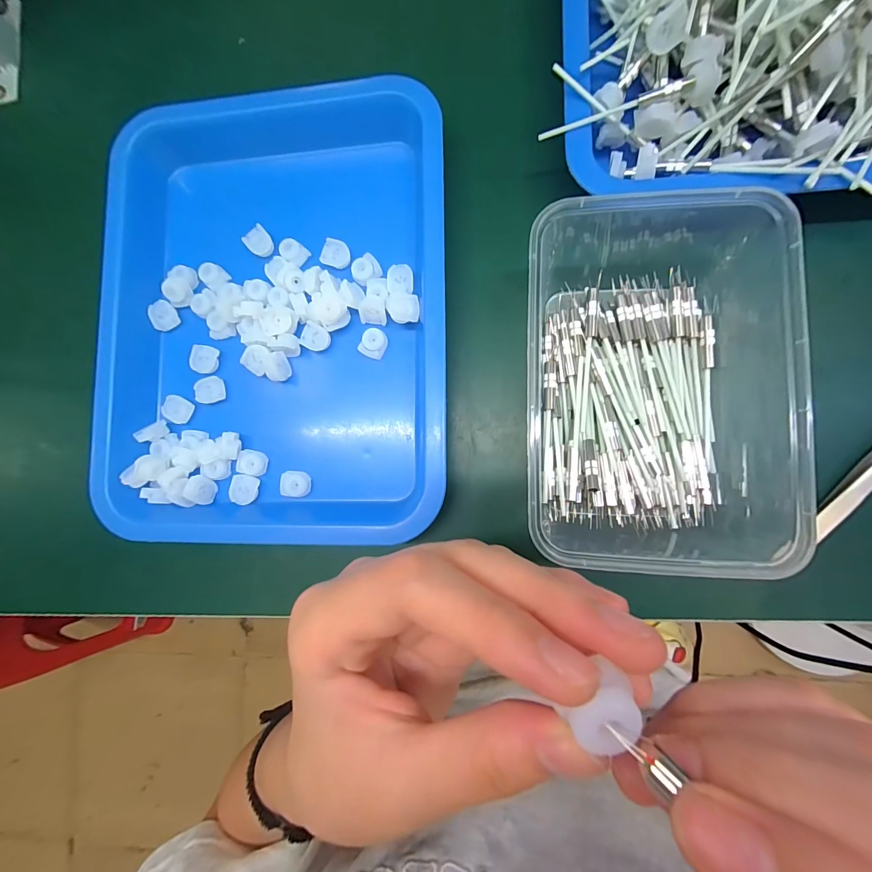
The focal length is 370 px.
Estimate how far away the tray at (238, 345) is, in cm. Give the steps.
Edge pixels: (267, 92), (267, 544)
True size ≈ 29.0 cm
Size in pixels = 544 - 92 = 452 px
Depth = focal length × true size / size in pixels = 370 × 29.0 / 452 = 23.7 cm
